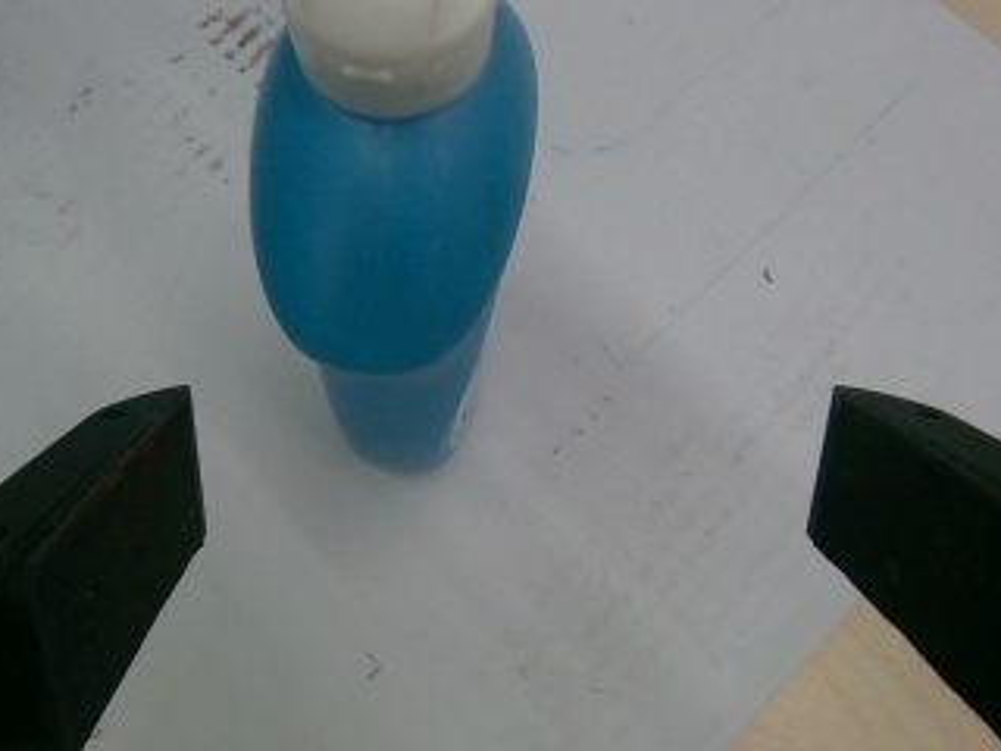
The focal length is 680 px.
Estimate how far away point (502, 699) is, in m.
0.24
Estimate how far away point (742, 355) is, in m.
0.28
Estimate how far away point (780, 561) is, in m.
0.26
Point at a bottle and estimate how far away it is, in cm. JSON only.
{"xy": [398, 104], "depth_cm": 10.5}
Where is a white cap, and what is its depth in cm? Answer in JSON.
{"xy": [392, 54], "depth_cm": 9.9}
